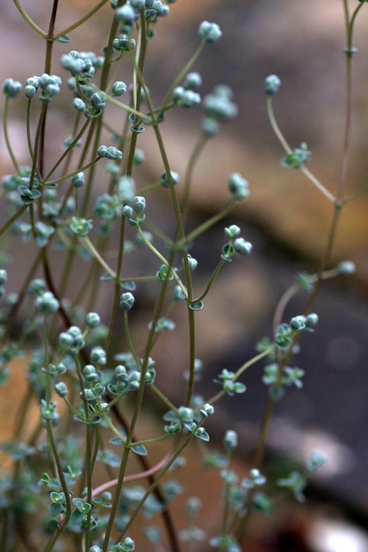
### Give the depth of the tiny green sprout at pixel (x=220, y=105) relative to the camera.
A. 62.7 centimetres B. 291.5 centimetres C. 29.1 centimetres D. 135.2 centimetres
C

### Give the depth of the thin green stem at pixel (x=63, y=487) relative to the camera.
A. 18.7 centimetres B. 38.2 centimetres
B

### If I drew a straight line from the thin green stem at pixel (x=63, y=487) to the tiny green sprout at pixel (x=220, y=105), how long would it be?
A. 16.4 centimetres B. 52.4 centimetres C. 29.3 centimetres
A

